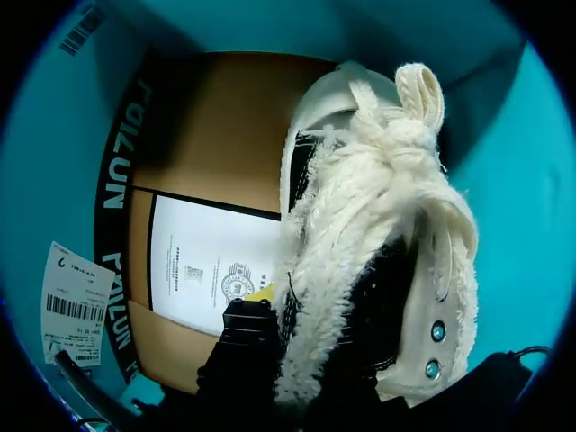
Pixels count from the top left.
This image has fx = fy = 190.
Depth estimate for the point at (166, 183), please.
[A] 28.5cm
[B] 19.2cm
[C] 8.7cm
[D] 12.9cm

D

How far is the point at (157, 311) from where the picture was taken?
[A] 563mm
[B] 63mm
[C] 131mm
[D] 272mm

C

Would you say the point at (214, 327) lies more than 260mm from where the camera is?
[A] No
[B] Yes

A

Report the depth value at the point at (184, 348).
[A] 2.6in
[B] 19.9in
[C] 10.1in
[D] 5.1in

D

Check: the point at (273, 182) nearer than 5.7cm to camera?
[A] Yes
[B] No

B

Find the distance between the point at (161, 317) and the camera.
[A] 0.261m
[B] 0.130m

B

